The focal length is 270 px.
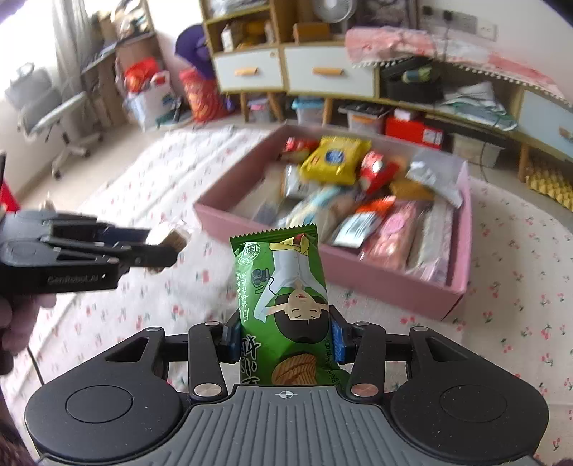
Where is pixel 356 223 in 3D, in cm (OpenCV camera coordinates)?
(6.2, -2.1, 23.4)

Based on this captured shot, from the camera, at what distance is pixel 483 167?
2.671ft

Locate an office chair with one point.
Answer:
[50,114]

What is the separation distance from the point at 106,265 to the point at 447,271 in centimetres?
25.7

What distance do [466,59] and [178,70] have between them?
1.679 m

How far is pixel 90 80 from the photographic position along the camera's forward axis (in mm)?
1542

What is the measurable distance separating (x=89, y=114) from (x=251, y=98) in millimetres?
1903

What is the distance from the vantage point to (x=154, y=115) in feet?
4.944

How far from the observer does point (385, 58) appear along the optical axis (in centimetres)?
71.2

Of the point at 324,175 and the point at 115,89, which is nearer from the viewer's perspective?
the point at 324,175

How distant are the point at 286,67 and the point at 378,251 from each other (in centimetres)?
103.6

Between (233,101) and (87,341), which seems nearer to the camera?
(87,341)

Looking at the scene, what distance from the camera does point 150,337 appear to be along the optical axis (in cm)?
8.0

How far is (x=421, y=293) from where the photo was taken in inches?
6.97

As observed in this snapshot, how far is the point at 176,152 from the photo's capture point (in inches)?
17.83

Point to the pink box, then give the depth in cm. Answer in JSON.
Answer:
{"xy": [394, 287], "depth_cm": 18.7}

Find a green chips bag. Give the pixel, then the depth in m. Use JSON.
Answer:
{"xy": [287, 305], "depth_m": 0.112}

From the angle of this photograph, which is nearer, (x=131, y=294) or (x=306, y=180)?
(x=131, y=294)

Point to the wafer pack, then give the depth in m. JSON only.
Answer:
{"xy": [172, 238], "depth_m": 0.197}

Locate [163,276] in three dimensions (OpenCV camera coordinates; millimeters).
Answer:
(-129, 30, 258)

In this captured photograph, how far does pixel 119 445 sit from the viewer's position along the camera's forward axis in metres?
0.033
